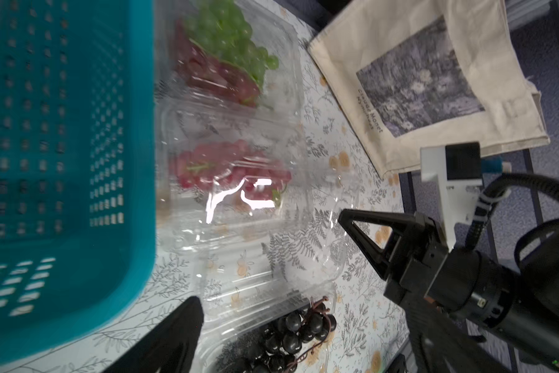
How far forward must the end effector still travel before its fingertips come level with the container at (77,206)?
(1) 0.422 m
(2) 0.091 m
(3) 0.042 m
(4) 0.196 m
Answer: (2) 0.091 m
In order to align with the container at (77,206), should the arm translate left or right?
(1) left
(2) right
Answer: (1) left
